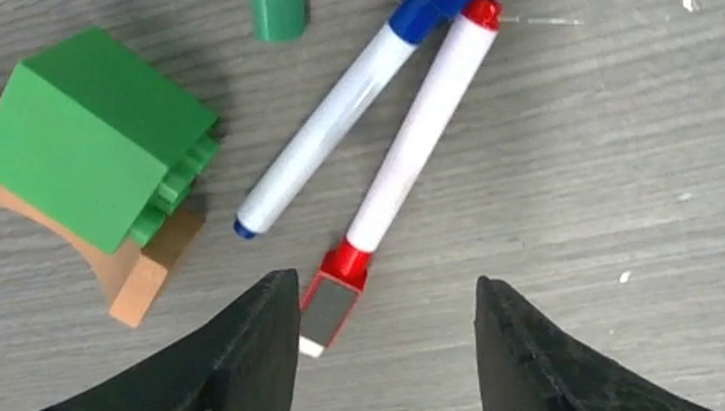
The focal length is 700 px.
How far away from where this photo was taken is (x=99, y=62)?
0.552ft

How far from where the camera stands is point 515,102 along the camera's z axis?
0.556 feet

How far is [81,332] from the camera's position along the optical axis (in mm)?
230

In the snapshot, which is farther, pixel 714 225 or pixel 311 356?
pixel 311 356

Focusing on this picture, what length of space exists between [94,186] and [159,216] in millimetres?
18

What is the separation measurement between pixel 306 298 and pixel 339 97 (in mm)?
60

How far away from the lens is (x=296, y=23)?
162mm

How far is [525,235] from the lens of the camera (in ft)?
0.611

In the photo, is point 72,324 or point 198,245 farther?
point 72,324

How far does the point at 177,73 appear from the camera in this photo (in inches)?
7.14

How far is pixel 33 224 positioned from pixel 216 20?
0.293ft

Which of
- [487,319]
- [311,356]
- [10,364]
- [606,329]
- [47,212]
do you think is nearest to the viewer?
[487,319]

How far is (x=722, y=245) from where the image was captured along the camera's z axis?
17.7 centimetres

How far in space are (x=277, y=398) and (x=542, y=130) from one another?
9.6 centimetres

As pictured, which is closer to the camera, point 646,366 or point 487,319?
point 487,319

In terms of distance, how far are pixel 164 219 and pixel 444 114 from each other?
0.241 ft

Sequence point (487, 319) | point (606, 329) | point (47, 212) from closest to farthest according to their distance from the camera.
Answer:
point (487, 319)
point (47, 212)
point (606, 329)

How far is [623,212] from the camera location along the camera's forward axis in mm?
178

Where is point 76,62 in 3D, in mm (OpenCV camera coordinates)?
(-66, -33, 163)

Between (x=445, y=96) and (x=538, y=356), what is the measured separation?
0.085m

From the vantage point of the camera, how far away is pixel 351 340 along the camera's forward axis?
213 millimetres

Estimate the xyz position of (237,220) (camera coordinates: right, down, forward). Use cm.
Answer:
(-3.4, 0.4, 19.2)

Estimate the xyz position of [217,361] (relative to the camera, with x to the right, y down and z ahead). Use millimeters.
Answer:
(-18, 20, 91)
